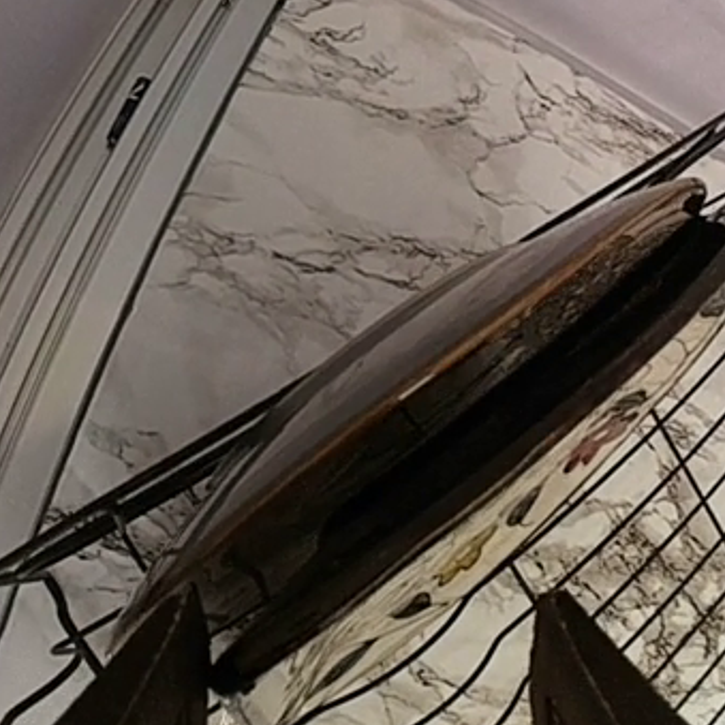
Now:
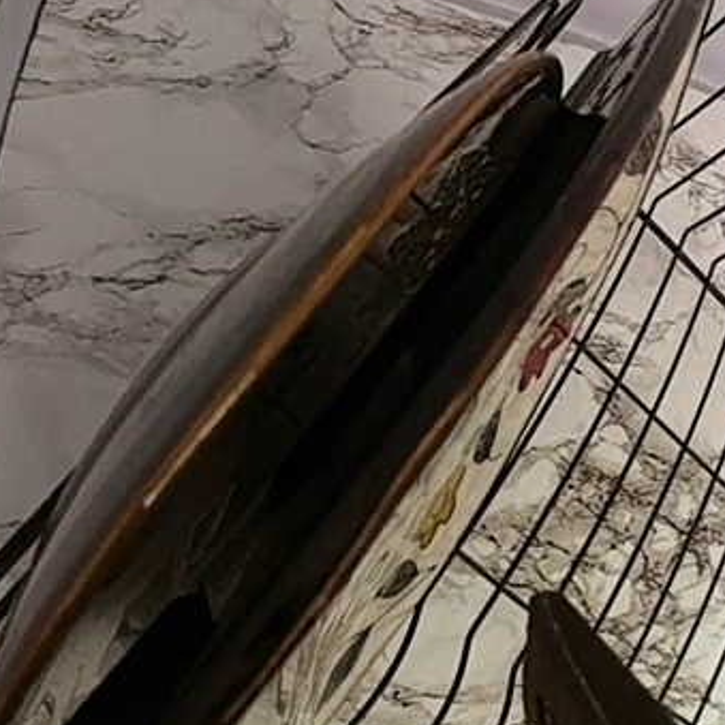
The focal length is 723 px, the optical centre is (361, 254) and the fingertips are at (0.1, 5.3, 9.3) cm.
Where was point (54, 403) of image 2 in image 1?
[214, 345]
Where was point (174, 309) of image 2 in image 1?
[334, 297]
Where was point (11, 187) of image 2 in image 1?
[222, 158]
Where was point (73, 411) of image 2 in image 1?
[229, 357]
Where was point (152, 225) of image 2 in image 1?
[333, 224]
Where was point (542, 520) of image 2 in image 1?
[584, 563]
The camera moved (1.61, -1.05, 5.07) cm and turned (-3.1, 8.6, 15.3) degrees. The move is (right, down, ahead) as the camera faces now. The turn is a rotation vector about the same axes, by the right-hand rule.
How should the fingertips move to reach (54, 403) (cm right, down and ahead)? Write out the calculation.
Match in image 1: (214, 345)
Lens distortion: too large to triangulate
Depth ≈ 24.9 cm
Right of the camera ≈ -11.5 cm
Down from the camera ≈ 5.5 cm
Offset = (right, down, depth) - fingertips = (-11.5, 5.5, 24.9) - (0.1, 5.3, 9.3) = (-11.6, 0.2, 15.6) cm
Would the fingertips close on that exact spot? no
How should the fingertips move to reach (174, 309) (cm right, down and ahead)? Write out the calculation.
Match in image 1: (334, 297)
Lens distortion: too large to triangulate
Depth ≈ 28.2 cm
Right of the camera ≈ -7.5 cm
Down from the camera ≈ 2.2 cm
Offset = (right, down, depth) - fingertips = (-7.5, 2.2, 28.2) - (0.1, 5.3, 9.3) = (-7.6, -3.1, 18.9) cm
Would the fingertips close on that exact spot? no
